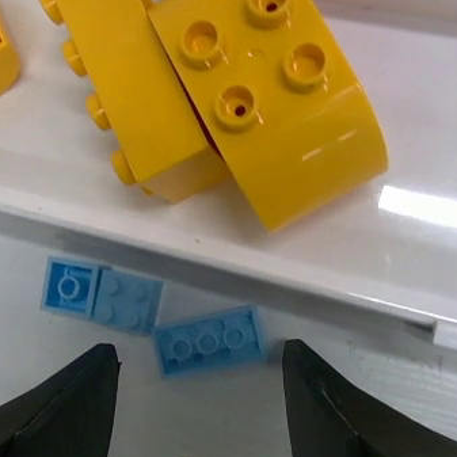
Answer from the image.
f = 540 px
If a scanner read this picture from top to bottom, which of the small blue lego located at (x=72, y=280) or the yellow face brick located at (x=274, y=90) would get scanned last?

The small blue lego

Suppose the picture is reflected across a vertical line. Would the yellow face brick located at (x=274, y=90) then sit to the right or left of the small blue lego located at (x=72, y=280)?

Left

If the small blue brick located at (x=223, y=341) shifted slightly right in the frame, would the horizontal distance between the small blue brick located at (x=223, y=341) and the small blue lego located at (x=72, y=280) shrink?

No

